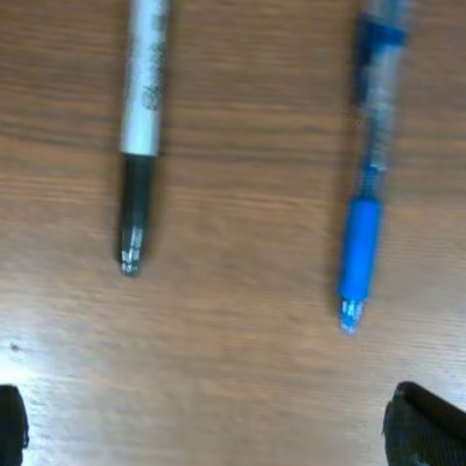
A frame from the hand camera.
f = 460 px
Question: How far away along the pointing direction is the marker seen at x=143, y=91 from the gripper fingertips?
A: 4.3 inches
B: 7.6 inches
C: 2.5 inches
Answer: A

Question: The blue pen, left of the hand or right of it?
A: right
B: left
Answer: A

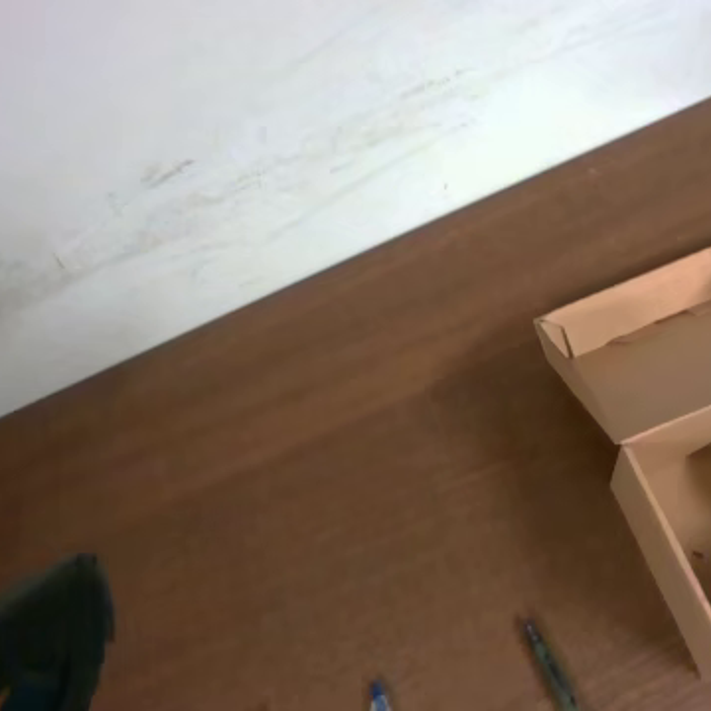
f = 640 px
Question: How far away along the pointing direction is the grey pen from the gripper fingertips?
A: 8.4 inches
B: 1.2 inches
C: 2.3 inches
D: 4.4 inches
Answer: A

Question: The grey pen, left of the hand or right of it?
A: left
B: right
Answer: B

